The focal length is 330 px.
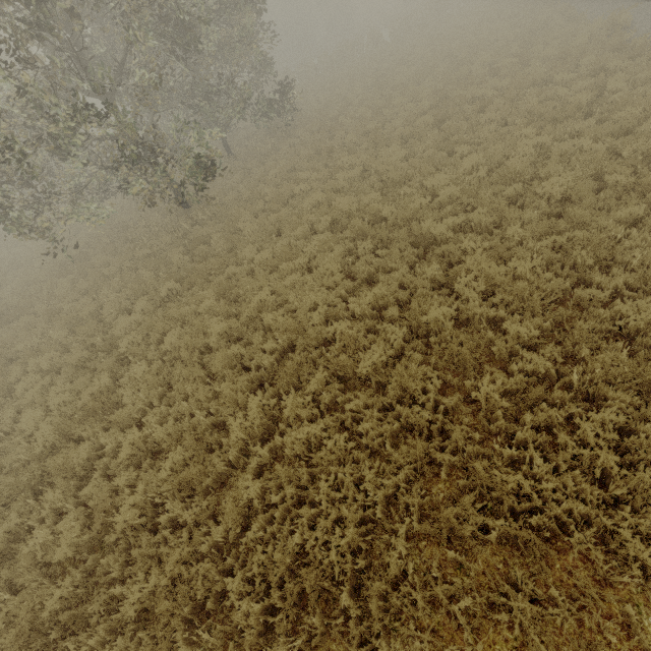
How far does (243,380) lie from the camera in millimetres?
6602

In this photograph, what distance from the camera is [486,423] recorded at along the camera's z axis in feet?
15.7

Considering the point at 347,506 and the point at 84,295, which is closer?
the point at 347,506

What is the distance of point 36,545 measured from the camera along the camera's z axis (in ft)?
18.1

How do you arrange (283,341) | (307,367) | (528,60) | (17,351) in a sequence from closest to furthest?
(307,367) < (283,341) < (17,351) < (528,60)

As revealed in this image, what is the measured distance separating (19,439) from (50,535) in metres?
3.01

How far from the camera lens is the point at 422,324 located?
6.34 meters

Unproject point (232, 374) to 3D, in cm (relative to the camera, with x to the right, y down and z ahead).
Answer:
(-200, 106, 699)

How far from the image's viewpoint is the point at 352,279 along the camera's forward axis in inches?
339

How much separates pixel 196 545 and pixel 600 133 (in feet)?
42.9

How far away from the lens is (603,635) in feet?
10.7

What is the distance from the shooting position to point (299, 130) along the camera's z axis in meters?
19.0

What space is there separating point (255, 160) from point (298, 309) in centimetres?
1446

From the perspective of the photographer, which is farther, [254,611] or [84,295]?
[84,295]

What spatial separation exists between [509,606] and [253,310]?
693cm

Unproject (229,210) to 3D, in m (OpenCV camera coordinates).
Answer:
(-4.03, -4.84, 13.66)

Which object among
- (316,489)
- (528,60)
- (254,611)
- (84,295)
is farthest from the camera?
(528,60)

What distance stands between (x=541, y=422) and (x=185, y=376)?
22.5ft

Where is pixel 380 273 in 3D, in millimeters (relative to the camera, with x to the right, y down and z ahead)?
(1372, -1296, 8055)

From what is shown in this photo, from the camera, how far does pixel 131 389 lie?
7.25 metres

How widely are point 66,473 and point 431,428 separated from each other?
7.19m

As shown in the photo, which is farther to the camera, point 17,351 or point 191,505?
point 17,351

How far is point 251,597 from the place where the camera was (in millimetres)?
4242
